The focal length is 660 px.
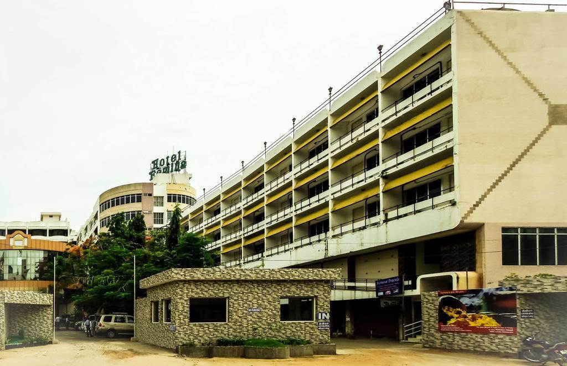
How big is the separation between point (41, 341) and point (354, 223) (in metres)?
26.3

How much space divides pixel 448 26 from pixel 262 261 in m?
36.5

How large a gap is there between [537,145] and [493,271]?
9026mm

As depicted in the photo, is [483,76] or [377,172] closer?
[483,76]

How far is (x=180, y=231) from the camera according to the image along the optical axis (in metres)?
62.2

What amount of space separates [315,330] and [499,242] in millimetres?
14106

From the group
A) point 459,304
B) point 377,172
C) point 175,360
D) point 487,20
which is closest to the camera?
point 175,360

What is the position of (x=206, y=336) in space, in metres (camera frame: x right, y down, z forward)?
(-4.08, 8.20, 35.28)

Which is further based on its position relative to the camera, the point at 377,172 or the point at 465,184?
the point at 377,172

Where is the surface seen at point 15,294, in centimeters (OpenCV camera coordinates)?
(-1665, 693, 4119)

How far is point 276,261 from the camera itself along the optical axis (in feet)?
237

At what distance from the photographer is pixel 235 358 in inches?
1312

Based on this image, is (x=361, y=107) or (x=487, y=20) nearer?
(x=487, y=20)

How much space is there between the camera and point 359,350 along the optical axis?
3828 cm

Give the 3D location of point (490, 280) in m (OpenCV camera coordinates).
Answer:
(12.97, 6.09, 41.59)

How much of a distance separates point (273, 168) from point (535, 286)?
47.3 metres

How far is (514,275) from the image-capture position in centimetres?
3828

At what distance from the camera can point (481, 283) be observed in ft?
138

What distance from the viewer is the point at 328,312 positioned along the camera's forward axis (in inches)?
1435

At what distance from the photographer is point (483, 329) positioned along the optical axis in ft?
118

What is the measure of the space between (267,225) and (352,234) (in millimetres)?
22700

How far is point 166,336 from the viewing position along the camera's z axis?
37688mm

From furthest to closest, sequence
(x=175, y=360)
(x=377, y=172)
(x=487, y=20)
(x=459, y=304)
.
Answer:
(x=377, y=172) → (x=487, y=20) → (x=459, y=304) → (x=175, y=360)
